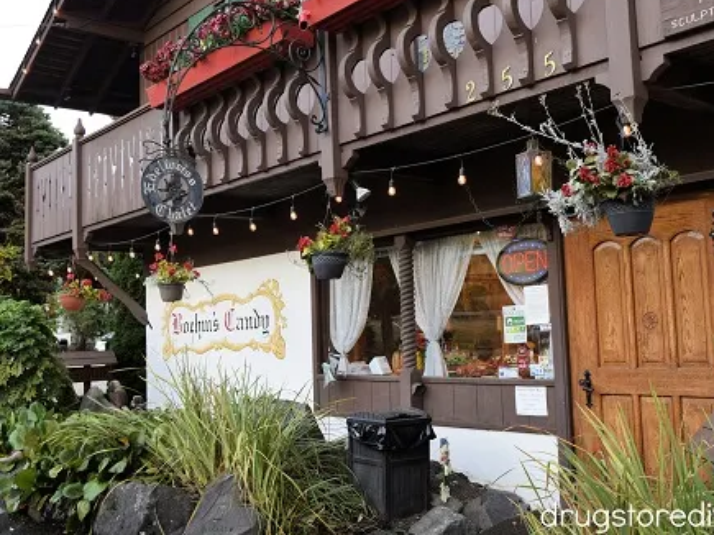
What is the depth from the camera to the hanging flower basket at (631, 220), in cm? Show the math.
Opposite edges: (602, 209), (655, 209)
Real size across the view ≈ 31.0 cm
Size in pixels = 655 - 602 = 53 px
Focal length ≈ 810 px
Distance = focal length * real size / size in pixels = 810 * 31.0 / 53 = 473.8 cm
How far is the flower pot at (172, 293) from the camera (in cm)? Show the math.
Opposite edges: (157, 287), (184, 287)
Real size across the view ≈ 30.2 cm
Size in pixels = 184 - 157 = 27 px
Distance = focal length * real size / size in pixels = 810 * 30.2 / 27 = 906.0 cm
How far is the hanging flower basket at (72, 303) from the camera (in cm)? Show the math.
Opposite edges: (59, 302), (84, 302)
Real size across the view ≈ 33.3 cm
Size in pixels = 84 - 59 = 25 px
Distance = focal length * real size / size in pixels = 810 * 33.3 / 25 = 1078.9 cm
